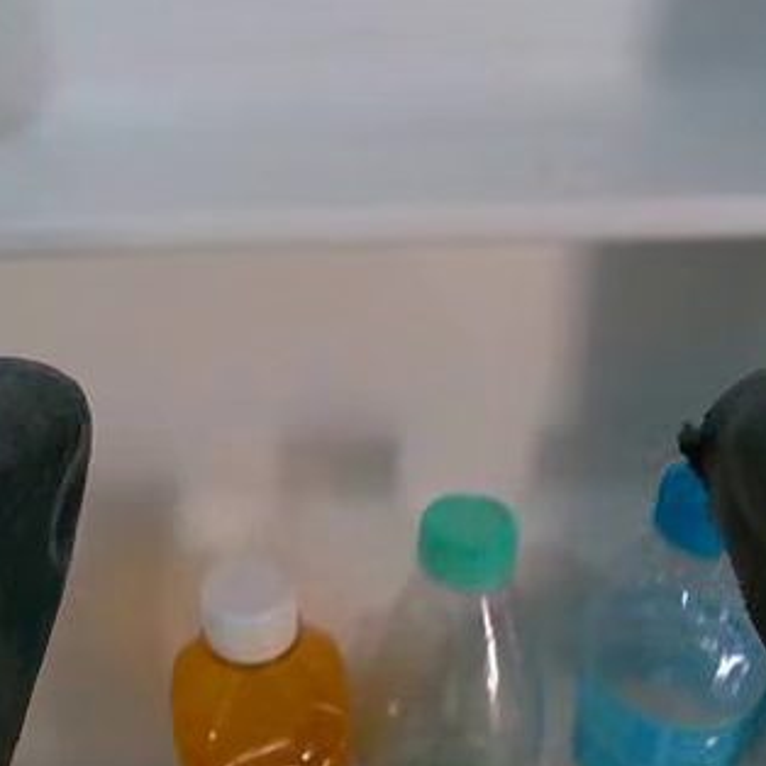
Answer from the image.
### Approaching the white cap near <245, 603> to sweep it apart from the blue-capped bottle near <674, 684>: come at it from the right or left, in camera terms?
Right.

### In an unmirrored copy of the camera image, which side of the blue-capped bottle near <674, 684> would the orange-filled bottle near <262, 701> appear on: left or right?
Left.

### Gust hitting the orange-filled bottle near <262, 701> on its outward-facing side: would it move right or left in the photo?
Right.

